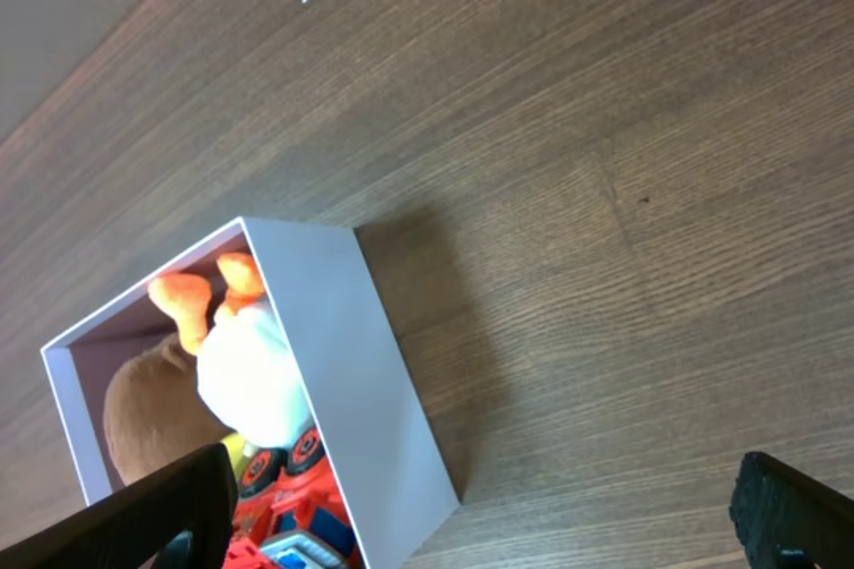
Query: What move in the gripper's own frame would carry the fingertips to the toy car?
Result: Left 104mm / down 152mm / forward 116mm.
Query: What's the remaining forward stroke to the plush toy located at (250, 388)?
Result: 161mm.
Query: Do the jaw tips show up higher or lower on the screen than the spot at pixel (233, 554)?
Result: Higher.
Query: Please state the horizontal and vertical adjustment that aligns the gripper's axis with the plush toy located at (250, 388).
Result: Left 136mm / down 100mm.
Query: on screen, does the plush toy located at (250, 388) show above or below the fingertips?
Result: Above.
